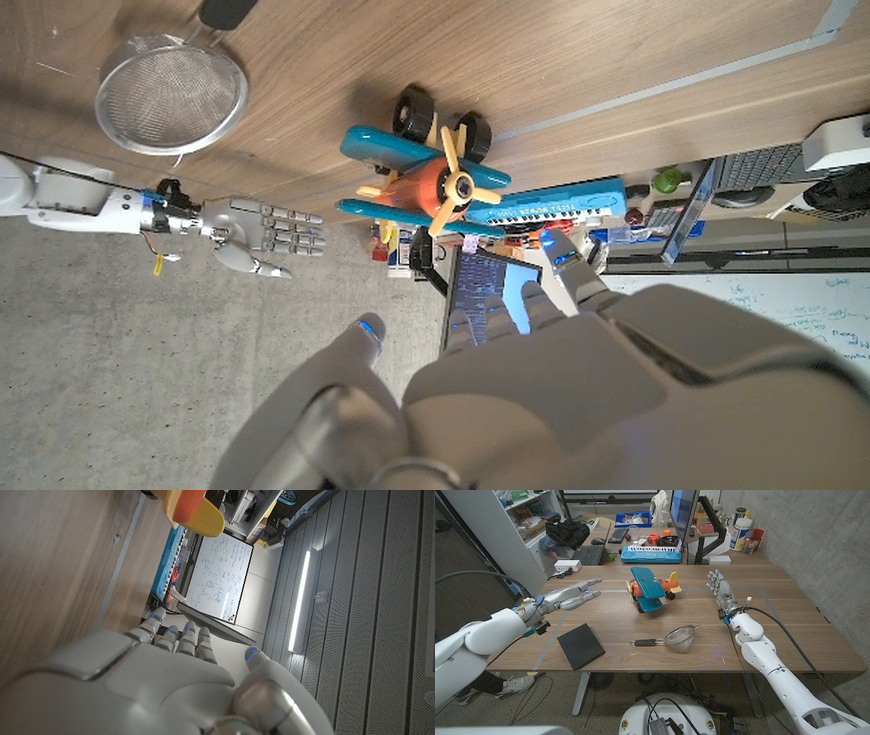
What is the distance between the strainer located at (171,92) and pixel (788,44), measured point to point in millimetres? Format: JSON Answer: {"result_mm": 644}
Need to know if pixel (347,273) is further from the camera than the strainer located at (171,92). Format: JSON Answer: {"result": true}
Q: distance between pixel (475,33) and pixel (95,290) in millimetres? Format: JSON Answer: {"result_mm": 1027}
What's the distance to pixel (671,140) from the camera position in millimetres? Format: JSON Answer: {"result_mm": 482}
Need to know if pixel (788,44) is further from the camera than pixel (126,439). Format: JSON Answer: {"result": false}
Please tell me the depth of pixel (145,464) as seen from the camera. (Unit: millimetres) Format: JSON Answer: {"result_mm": 801}
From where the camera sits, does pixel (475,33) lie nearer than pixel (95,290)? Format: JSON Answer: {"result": true}
